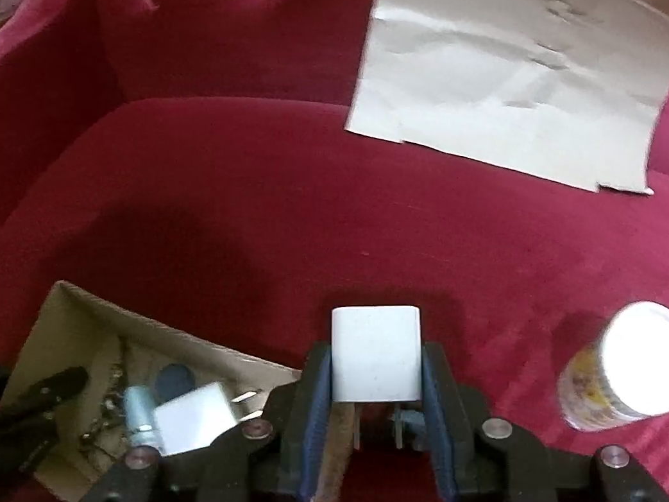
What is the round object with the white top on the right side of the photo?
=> It is a small cylindrical container with a white lid and a patterned side.
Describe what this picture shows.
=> A gripper holds a small white block-like object above a red fabric surface, with an open box of assorted items at lower left, a lidded container at right and a creased pale sheet at the top.
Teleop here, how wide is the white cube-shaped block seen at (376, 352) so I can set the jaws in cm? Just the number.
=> 2.7
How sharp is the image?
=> The image is somewhat soft and grainy, with little fine detail.
